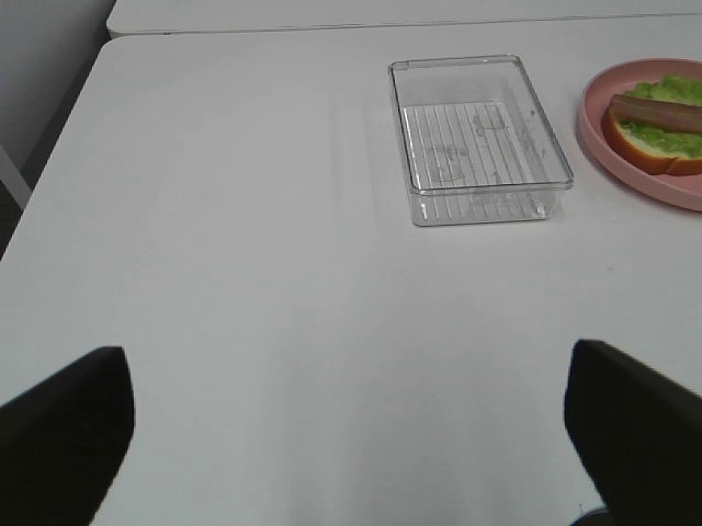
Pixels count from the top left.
[INFO] the spot at (202, 309) depth value: 16.8 inches
[INFO] the spot at (18, 276) distance from the spot at (591, 122): 21.6 inches
[INFO] the spot at (359, 241) z distance from camera: 18.4 inches
[INFO] camera depth of the spot at (378, 307): 16.7 inches
